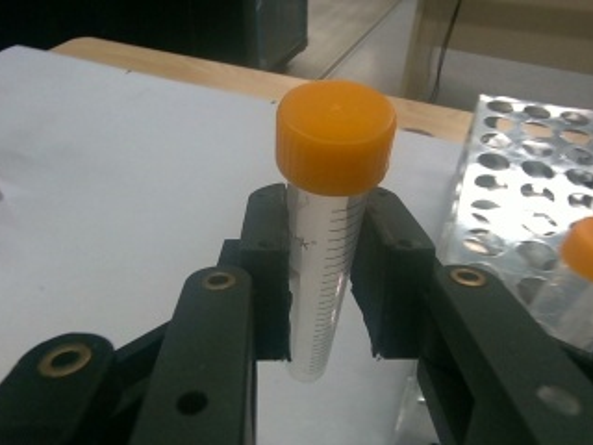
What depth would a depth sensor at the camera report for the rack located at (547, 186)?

Looks like 221 mm.

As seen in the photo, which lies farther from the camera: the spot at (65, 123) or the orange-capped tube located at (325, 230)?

I'd go with the spot at (65, 123).

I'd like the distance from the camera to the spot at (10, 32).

The camera is 1105 mm from the spot at (10, 32).

